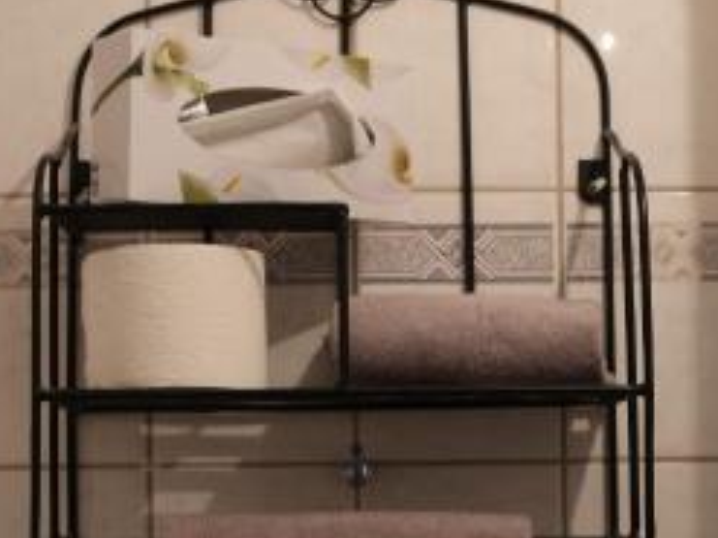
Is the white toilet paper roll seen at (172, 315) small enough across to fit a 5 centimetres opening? No.
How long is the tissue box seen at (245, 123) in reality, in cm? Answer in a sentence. At its longest, the tissue box seen at (245, 123) measures roughly 20.7 centimetres.
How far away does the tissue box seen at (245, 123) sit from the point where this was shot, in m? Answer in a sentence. From where the picture was taken, the tissue box seen at (245, 123) is about 1.058 metres away.
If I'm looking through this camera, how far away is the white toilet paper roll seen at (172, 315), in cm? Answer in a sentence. From the viewpoint of this photo, the white toilet paper roll seen at (172, 315) is 100.5 centimetres away.
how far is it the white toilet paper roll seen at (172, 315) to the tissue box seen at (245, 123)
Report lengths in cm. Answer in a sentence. The distance from the white toilet paper roll seen at (172, 315) to the tissue box seen at (245, 123) is 14.8 centimetres.
